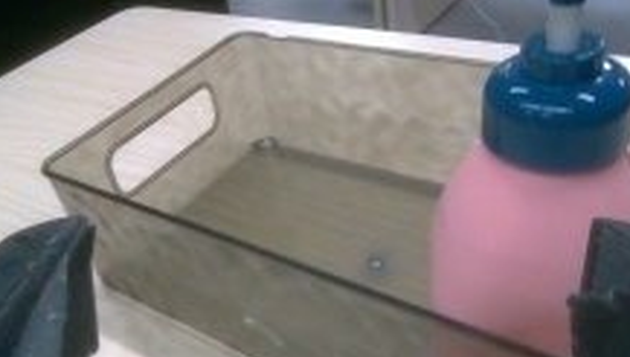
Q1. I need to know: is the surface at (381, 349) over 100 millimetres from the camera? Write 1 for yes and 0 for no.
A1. 1

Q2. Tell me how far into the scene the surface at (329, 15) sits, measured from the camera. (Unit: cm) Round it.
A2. 215 centimetres

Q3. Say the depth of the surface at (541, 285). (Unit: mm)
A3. 173 millimetres

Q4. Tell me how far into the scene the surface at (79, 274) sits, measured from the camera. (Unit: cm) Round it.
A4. 9 centimetres

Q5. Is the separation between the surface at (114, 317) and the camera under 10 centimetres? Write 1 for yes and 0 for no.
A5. 0

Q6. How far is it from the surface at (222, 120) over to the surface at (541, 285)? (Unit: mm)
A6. 246 millimetres

